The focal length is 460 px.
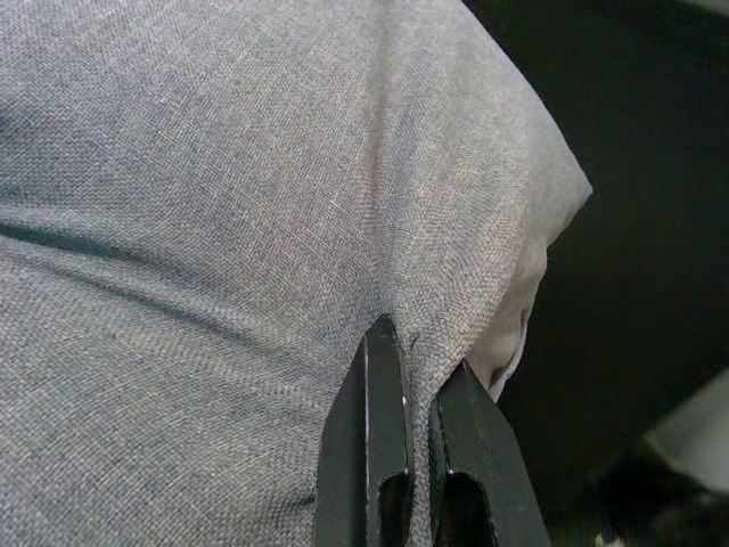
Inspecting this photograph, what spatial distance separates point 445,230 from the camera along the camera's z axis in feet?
0.346

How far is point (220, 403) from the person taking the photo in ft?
0.307

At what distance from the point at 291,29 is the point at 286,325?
84 mm

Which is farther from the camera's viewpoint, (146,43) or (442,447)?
(146,43)

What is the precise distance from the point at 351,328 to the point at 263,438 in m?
0.032

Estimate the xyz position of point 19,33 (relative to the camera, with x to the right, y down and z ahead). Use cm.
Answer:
(-8.4, -5.7, 11.4)

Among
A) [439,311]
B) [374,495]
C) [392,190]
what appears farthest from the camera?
[392,190]

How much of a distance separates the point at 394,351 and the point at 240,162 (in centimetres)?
6.0

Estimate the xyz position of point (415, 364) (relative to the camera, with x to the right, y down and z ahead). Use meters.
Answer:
(0.009, 0.017, 0.085)

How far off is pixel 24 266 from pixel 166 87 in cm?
5.2

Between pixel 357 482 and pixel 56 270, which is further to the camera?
pixel 56 270

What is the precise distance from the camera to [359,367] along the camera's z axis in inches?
3.32

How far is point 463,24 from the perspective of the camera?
0.156 meters

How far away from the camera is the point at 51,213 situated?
106mm

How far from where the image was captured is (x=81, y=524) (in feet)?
0.249

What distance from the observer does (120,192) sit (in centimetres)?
10.6

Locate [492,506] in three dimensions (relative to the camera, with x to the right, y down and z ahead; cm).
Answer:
(1.8, 3.3, 6.4)

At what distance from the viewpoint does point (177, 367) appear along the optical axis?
0.095m

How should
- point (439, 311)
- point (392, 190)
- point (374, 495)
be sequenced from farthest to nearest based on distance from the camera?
point (392, 190), point (439, 311), point (374, 495)

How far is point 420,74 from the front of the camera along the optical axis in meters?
0.135

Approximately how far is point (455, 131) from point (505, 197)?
0.077 feet

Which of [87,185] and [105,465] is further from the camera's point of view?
[87,185]

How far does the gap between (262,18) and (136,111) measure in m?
0.046
